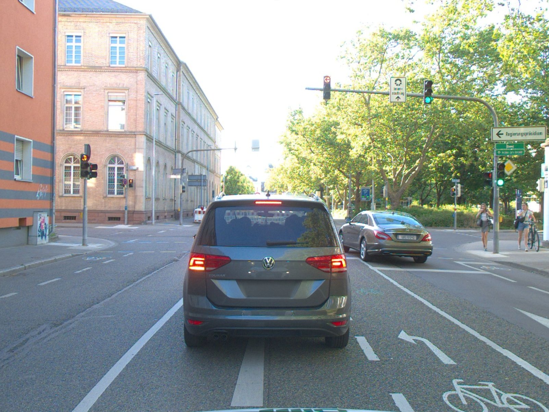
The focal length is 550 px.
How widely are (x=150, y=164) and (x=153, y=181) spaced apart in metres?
1.25

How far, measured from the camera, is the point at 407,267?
1463 centimetres

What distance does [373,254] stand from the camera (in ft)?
51.3

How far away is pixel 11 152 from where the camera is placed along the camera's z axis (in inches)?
688

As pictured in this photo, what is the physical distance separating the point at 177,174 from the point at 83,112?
13568 mm

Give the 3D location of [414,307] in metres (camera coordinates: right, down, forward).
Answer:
(2.15, 1.49, 8.51)

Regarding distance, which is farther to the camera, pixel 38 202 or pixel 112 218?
pixel 112 218

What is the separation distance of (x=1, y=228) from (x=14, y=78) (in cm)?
453

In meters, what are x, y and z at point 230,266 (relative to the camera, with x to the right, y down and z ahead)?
(-0.42, 0.55, 5.27)

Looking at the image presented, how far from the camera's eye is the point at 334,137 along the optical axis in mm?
58895

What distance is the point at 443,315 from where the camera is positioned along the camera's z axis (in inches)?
318

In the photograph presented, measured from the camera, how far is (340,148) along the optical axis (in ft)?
201

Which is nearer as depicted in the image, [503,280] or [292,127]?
[503,280]

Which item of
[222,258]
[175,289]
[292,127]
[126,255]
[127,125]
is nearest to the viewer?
[222,258]

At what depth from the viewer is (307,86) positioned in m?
20.4

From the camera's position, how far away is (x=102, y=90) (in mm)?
37719

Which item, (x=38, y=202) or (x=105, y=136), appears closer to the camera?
(x=38, y=202)

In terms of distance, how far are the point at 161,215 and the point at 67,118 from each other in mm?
9905

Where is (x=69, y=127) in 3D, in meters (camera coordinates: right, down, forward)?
(-14.22, -5.18, 38.43)

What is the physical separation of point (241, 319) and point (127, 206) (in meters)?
33.6

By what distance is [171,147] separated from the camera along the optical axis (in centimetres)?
4729

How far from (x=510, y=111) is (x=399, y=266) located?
37611 mm

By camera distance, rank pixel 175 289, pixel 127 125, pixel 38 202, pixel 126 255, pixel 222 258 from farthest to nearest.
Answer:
pixel 127 125 → pixel 38 202 → pixel 126 255 → pixel 175 289 → pixel 222 258
